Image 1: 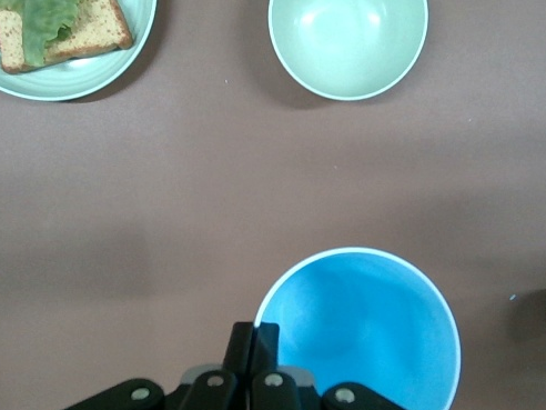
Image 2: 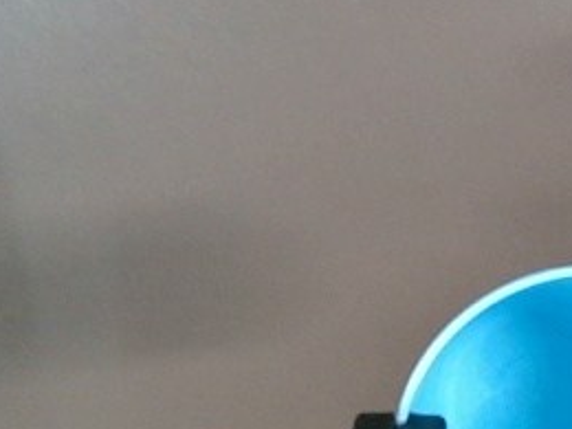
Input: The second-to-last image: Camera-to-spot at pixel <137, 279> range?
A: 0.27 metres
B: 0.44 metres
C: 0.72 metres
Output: B: 0.44 metres
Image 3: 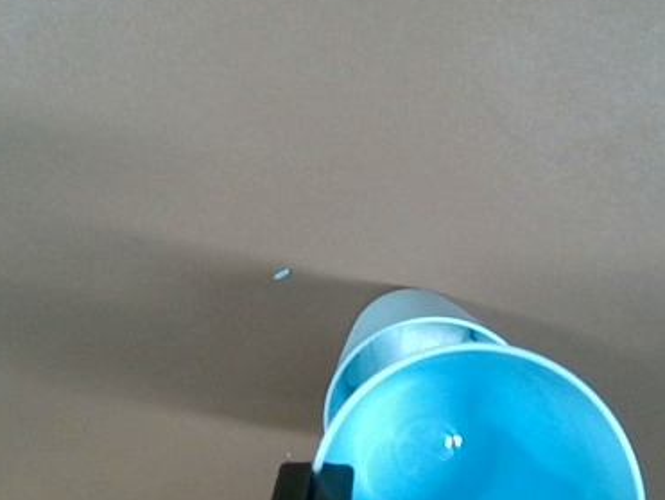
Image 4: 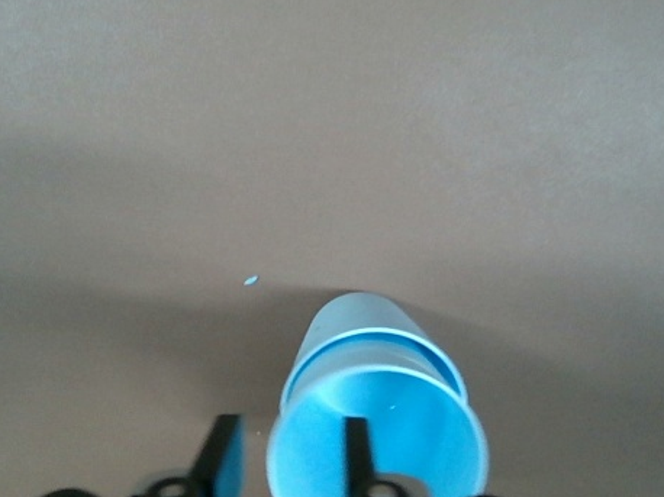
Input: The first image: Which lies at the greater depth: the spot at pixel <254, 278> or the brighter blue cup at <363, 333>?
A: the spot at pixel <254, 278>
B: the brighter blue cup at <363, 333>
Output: A: the spot at pixel <254, 278>
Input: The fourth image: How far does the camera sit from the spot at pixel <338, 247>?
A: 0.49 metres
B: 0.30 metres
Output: B: 0.30 metres
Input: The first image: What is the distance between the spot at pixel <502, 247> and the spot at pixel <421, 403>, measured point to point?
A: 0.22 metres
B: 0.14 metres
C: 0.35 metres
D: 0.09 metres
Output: C: 0.35 metres
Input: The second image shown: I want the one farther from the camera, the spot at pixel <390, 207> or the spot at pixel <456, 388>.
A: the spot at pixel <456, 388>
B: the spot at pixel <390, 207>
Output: B: the spot at pixel <390, 207>
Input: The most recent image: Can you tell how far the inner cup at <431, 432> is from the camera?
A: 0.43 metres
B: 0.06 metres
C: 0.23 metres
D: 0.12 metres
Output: C: 0.23 metres
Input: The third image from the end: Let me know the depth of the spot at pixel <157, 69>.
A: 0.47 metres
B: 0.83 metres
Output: A: 0.47 metres
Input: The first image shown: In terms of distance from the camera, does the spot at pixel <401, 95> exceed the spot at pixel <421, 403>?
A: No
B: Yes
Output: B: Yes
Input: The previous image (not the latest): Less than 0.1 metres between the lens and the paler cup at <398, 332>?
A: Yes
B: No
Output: B: No
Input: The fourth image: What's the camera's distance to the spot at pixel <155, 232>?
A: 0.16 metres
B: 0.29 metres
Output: B: 0.29 metres
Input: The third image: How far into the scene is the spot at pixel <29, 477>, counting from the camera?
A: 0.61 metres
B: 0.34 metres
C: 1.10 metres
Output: B: 0.34 metres
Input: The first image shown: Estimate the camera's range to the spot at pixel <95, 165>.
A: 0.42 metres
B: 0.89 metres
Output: A: 0.42 metres
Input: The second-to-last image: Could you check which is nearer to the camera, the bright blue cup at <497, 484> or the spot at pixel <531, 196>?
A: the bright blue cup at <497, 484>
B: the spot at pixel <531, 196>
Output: A: the bright blue cup at <497, 484>
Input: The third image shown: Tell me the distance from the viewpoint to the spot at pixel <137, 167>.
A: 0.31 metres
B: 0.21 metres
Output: A: 0.31 metres
